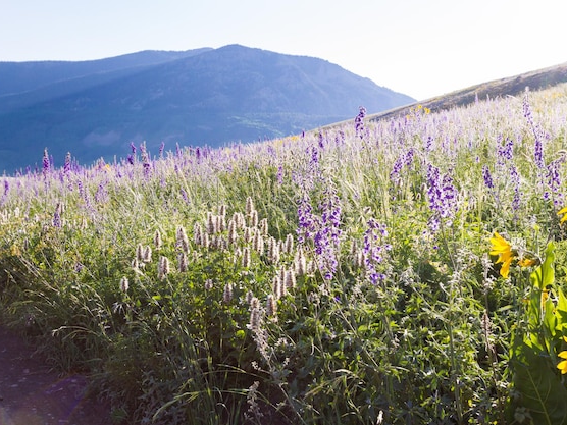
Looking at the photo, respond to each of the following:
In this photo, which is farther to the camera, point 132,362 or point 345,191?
point 345,191

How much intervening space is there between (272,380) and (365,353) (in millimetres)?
510

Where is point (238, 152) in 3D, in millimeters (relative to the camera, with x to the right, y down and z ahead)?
(-843, -1116, 9861)

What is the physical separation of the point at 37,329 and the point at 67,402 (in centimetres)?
130

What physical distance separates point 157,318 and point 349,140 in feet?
14.9

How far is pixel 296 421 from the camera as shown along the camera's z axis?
8.33 feet

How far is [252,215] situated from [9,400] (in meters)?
2.06

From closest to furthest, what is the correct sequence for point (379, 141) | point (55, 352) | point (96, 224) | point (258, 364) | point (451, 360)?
1. point (451, 360)
2. point (258, 364)
3. point (55, 352)
4. point (96, 224)
5. point (379, 141)

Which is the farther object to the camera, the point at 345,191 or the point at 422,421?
the point at 345,191

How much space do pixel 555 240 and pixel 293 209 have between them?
93.4 inches

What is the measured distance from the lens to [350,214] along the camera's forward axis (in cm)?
445

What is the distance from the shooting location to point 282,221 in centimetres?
483

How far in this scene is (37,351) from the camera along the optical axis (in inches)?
162

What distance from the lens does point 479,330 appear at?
222 centimetres

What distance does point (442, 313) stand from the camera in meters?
2.23

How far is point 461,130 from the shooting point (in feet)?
24.2

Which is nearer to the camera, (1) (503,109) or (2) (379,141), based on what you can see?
(2) (379,141)

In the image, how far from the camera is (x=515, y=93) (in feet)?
108

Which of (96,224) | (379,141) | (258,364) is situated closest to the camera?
(258,364)

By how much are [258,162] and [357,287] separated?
591 centimetres

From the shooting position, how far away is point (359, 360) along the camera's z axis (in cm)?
224

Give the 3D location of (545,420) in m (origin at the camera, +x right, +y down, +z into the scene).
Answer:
(0.90, 0.71, 1.84)

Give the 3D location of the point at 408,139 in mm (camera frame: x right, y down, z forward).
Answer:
(1564, -920, 6699)
